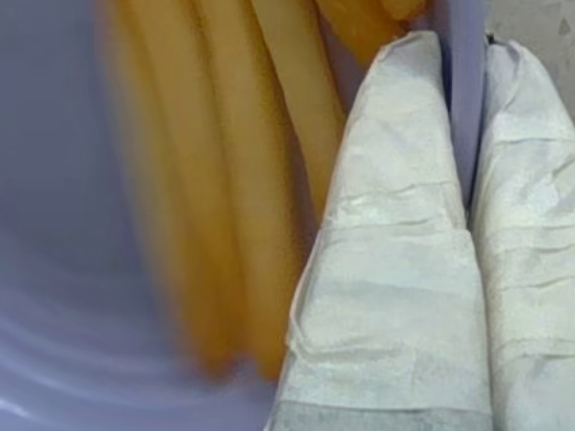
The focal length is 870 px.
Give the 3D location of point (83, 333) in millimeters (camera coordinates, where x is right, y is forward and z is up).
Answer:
(-45, 204, -26)

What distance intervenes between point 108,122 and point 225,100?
1.65 inches

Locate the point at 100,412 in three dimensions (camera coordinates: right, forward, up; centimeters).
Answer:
(-3.9, 19.5, -4.1)

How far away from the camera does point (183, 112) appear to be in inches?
6.52

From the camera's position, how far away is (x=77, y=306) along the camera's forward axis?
8.07 inches

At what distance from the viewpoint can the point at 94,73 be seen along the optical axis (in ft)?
0.63

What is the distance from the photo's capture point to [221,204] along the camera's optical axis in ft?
0.55

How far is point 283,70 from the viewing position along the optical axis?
156 millimetres

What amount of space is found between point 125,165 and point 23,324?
0.04 meters

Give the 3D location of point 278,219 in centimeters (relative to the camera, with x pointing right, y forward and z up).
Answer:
(-0.1, 16.3, 0.0)

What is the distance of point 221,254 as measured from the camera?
17.2cm

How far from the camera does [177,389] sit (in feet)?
0.64

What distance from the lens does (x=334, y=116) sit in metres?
0.15

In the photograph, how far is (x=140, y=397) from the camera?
19.5cm
